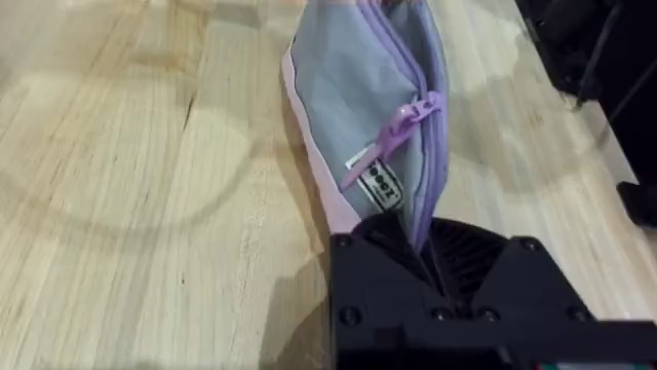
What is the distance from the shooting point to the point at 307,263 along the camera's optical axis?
233mm

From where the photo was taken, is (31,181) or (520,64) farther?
(520,64)

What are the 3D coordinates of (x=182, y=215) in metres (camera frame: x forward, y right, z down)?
(0.223, -0.085, 0.016)

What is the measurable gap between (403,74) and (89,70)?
20.5 cm

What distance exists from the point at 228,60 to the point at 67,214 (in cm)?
15.7

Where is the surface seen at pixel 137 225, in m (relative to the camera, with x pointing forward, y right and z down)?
(0.212, -0.107, 0.021)

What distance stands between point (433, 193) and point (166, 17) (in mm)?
246

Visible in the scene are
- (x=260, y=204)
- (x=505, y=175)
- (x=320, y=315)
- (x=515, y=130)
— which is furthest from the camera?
(x=515, y=130)

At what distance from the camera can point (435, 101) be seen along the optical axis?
18.8 cm

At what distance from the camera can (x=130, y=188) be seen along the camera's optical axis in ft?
0.724

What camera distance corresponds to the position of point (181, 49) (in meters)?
0.280

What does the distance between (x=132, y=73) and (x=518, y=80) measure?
0.374 m

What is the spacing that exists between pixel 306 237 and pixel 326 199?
0.111ft

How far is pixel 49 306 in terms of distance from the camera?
0.182 m

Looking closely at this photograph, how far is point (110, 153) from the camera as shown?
226 millimetres

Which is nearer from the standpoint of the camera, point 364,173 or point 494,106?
point 364,173

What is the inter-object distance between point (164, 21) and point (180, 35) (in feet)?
0.057

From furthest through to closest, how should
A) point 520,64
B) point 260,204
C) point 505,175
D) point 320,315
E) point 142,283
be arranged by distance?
point 520,64
point 505,175
point 260,204
point 320,315
point 142,283

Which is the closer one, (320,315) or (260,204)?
(320,315)

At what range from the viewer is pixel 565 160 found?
0.365 meters

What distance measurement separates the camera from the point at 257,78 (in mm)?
290

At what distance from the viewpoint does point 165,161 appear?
0.771 feet

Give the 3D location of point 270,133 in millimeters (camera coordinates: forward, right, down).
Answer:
(270, -40, -40)
